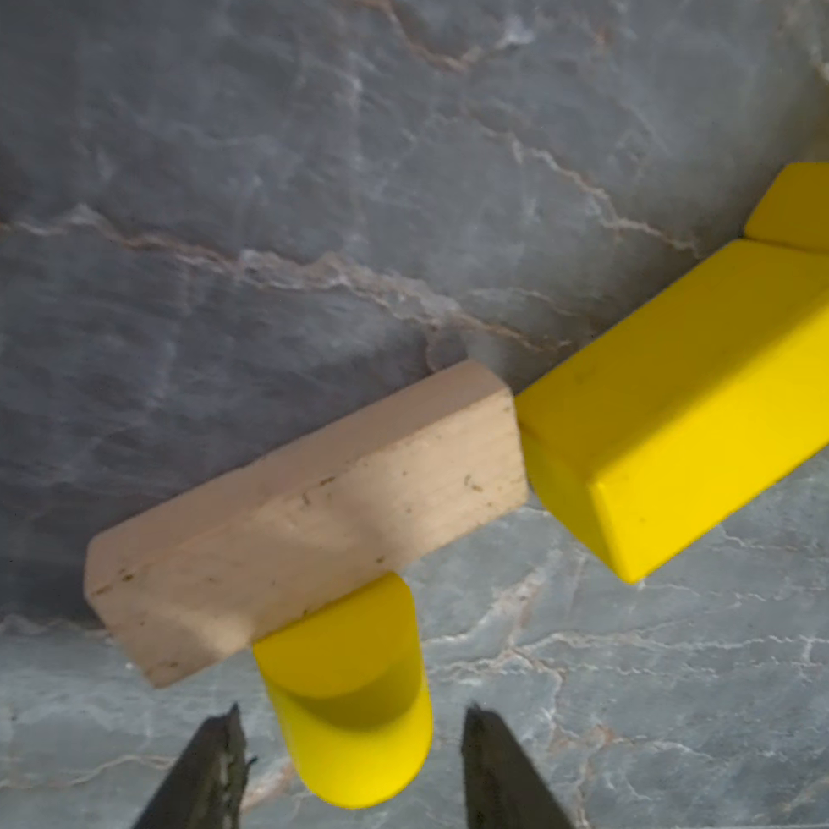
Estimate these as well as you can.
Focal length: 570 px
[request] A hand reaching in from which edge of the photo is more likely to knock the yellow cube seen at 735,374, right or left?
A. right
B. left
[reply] A
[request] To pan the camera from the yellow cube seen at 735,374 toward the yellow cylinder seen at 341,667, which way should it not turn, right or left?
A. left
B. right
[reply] B
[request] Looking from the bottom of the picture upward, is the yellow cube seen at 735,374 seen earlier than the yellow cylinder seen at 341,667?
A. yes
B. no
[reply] B
